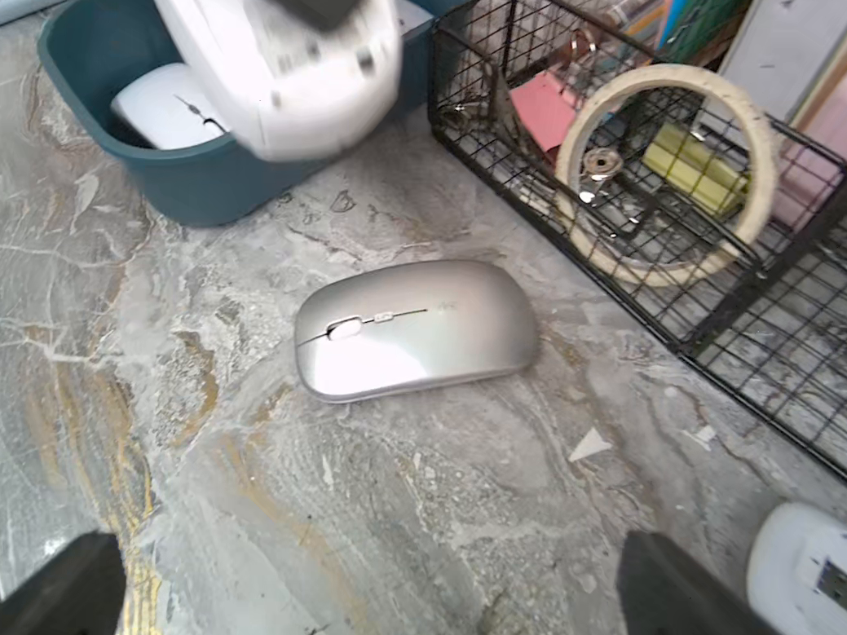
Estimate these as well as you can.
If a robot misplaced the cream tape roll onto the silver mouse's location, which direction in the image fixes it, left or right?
right
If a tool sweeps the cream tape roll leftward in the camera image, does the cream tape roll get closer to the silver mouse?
yes
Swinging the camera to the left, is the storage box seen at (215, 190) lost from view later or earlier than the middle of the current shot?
later
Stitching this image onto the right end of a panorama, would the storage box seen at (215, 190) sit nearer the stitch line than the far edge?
yes
